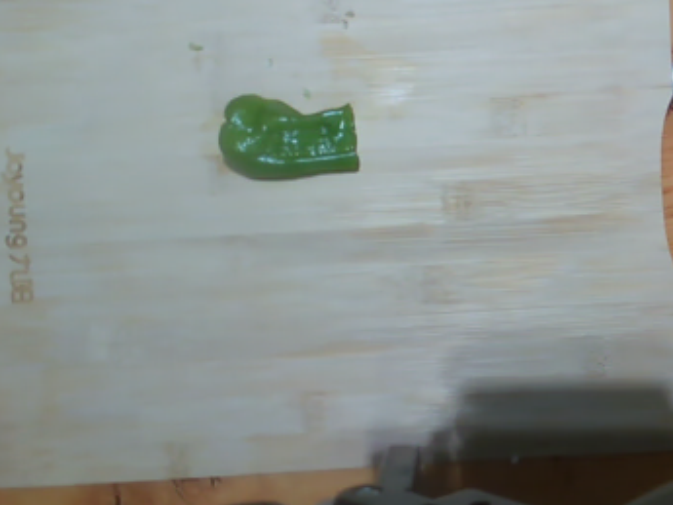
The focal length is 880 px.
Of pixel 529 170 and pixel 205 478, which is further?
pixel 205 478

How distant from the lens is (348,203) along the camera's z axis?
1.353ft

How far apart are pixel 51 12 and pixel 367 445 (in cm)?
24.8

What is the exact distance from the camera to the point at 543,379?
0.405 meters

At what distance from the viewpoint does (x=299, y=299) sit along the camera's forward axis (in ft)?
1.371

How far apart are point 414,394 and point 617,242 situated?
0.119 meters

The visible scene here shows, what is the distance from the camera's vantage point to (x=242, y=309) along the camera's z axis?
421 millimetres

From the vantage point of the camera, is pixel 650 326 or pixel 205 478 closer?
pixel 650 326

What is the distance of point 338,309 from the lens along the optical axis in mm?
416

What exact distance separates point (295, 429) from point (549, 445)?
12.0 cm

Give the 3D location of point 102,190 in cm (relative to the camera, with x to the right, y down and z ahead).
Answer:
(-10.7, -2.9, 42.7)

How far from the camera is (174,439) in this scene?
0.430 m

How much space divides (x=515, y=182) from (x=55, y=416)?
0.242 metres

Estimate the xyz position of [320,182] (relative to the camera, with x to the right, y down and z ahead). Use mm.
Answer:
(-7, -33, 413)

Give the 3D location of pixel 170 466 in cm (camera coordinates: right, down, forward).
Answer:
(-7.7, 10.1, 43.2)

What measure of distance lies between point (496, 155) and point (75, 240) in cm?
20.0

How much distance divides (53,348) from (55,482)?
6.4cm

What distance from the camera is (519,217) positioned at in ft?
1.321

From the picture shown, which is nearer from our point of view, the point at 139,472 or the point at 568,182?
the point at 568,182

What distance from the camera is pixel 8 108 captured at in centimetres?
43.2

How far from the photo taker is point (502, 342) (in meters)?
0.407
